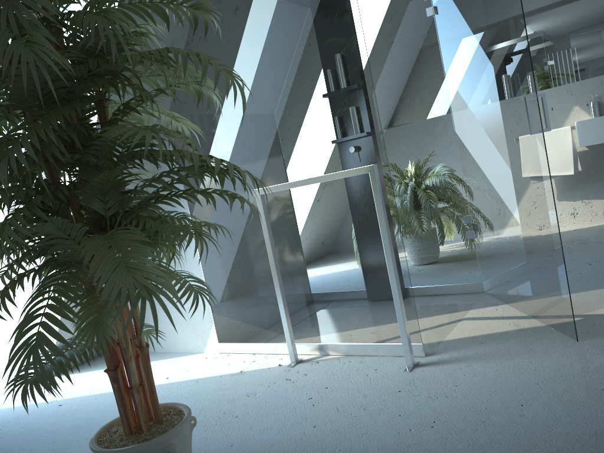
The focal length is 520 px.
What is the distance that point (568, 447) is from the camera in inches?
55.6

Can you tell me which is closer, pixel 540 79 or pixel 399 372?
pixel 399 372

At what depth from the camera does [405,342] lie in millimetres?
2174

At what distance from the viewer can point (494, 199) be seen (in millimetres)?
2651

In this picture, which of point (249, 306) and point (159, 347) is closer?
point (249, 306)

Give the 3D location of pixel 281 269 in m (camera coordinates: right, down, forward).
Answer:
(-0.10, 0.22, 2.62)

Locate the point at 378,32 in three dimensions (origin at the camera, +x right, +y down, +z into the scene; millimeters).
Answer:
(467, -1175, 3171)

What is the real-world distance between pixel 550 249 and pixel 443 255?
1.04m

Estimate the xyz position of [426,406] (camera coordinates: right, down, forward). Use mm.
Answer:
(434, 625, 1819)

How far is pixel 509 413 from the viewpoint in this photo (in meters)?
1.66

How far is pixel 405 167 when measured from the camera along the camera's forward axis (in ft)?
10.6

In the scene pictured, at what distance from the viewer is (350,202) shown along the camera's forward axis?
234 cm

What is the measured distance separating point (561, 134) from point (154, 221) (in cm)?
399

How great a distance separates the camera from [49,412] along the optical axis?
2549mm

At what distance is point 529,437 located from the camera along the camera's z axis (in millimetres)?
1500

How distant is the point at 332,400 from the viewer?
2027 mm

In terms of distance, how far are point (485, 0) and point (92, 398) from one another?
8.69 feet

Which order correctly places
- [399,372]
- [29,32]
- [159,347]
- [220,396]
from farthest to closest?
[159,347] → [220,396] → [399,372] → [29,32]

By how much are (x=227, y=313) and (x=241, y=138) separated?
96 centimetres

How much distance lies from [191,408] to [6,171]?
144 centimetres

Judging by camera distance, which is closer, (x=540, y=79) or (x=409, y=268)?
(x=409, y=268)

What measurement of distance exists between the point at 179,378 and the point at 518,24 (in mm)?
2235

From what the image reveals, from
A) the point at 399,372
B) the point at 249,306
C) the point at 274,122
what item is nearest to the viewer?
the point at 399,372
